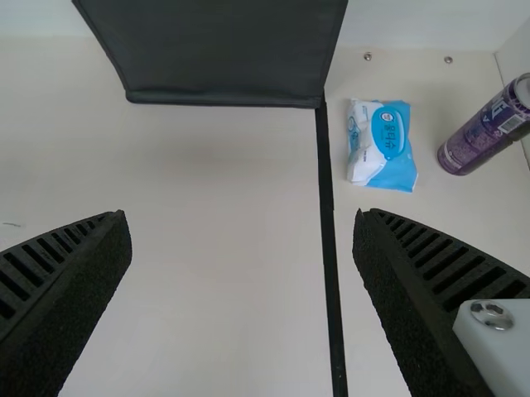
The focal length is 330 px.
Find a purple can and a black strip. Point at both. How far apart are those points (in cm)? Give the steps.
Purple can: pixel (501, 123), depth ≈ 36.6 cm
Black strip: pixel (337, 359), depth ≈ 38.0 cm
Difference across the image ≈ 33.0 cm
Depth difference = 38.0 - 36.6 = 1.4 cm
Straight-line distance = √(difference across the image² + depth difference²) = √(33.0² + 1.4²) = 33.0 cm
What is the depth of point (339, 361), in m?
0.379
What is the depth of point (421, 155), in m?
0.485
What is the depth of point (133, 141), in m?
0.470
